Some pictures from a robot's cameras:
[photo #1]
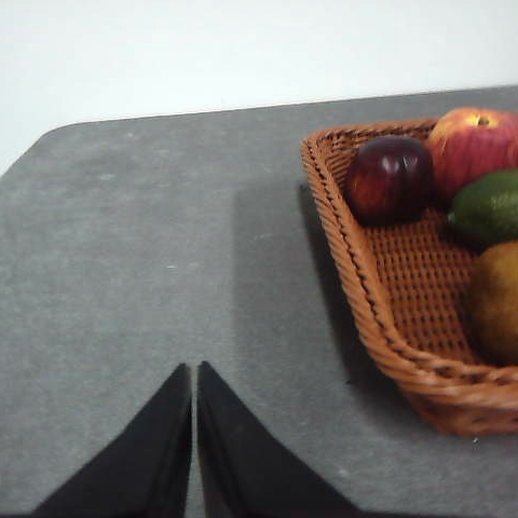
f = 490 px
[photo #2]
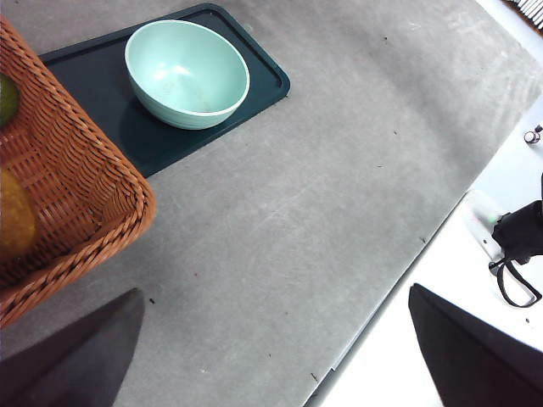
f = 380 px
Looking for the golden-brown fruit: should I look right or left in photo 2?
Left.
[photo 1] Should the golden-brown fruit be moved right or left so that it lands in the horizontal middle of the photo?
Left.
